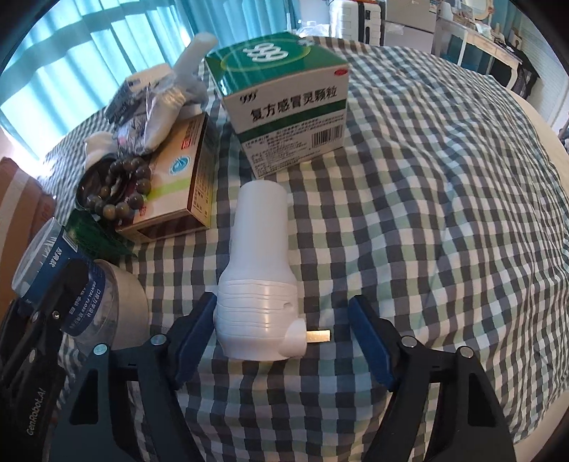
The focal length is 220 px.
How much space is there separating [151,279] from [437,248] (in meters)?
0.199

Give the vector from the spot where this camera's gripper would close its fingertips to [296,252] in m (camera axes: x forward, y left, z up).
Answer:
(0.004, -0.007, 0.028)

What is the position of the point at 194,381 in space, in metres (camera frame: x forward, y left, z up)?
(0.107, 0.055, -0.089)

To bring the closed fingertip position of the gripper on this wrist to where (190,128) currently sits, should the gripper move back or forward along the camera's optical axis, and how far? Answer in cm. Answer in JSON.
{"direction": "forward", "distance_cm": 2.0}

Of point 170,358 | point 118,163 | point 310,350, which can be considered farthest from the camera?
point 118,163

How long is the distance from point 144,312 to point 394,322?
0.160 meters

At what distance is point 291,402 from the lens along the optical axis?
0.093 meters

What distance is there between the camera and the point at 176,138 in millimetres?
148

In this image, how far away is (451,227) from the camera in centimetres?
11.6

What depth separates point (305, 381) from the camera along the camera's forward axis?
9.6 cm

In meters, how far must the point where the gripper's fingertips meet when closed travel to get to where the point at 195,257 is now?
0.068

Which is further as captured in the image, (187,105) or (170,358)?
(187,105)

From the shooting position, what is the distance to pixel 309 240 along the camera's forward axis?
0.444ft

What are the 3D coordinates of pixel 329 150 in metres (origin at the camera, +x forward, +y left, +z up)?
(0.155, -0.034, 0.067)

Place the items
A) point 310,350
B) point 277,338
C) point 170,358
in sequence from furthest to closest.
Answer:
point 310,350 → point 277,338 → point 170,358

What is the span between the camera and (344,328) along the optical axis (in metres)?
0.111

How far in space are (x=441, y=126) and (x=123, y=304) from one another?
30.8 cm

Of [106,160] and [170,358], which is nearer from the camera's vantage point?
[170,358]

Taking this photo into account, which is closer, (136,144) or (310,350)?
(310,350)

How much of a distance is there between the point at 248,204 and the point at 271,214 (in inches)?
0.59

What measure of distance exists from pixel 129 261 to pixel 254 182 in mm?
123

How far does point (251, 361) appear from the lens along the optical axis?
112mm

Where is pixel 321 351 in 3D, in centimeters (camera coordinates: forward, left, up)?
(10.6, -2.0, -6.1)

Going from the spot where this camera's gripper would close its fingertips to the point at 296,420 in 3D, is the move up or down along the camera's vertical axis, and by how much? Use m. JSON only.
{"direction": "down", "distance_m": 0.064}

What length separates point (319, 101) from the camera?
0.358ft

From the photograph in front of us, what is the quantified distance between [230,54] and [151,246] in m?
0.155

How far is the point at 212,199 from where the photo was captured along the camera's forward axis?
15.3 centimetres
